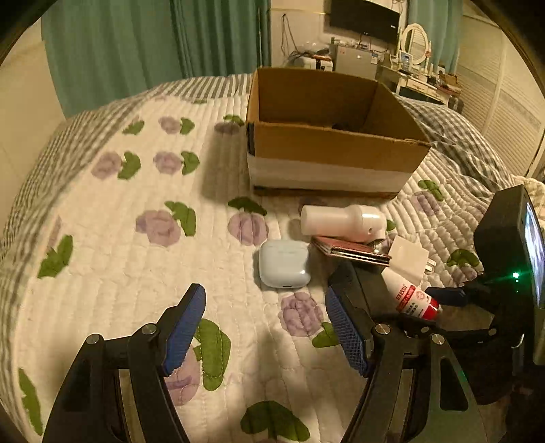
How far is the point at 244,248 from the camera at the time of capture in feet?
0.69

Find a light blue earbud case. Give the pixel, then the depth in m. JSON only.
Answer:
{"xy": [284, 264], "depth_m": 0.186}

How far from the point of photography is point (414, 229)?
0.766 feet

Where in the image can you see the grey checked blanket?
(453, 136)

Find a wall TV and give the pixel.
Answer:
(364,15)

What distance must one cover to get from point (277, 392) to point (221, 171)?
0.26 metres

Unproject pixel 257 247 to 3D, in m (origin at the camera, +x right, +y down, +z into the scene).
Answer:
(-0.007, 0.015, 0.216)

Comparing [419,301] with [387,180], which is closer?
[419,301]

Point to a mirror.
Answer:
[417, 41]

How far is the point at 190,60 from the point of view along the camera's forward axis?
4.919ft

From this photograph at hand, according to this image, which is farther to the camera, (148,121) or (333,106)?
(333,106)

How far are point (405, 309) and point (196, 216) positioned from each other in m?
0.23

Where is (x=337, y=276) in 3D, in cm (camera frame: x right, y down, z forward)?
(6.6, 3.9, 17.9)

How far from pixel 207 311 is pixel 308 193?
19.0cm

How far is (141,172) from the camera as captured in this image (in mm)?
208

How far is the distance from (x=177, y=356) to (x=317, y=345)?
0.373ft

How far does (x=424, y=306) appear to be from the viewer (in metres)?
0.15

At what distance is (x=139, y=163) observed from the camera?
0.21m

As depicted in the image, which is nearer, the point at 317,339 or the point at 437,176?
the point at 317,339

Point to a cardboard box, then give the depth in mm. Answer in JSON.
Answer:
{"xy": [336, 143], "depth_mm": 185}

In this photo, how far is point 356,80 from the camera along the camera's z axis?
26.0 centimetres

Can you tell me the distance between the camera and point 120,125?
230mm
